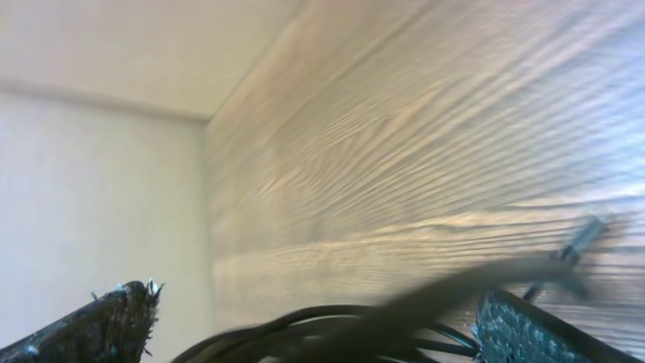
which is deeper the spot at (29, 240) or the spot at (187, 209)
The spot at (187, 209)
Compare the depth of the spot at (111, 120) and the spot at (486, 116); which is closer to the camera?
The spot at (486, 116)
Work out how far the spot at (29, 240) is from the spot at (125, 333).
814 mm
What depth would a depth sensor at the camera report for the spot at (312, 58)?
492 mm
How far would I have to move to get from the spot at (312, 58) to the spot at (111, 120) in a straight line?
604 mm
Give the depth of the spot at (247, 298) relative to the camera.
668 mm
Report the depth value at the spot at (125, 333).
80 mm
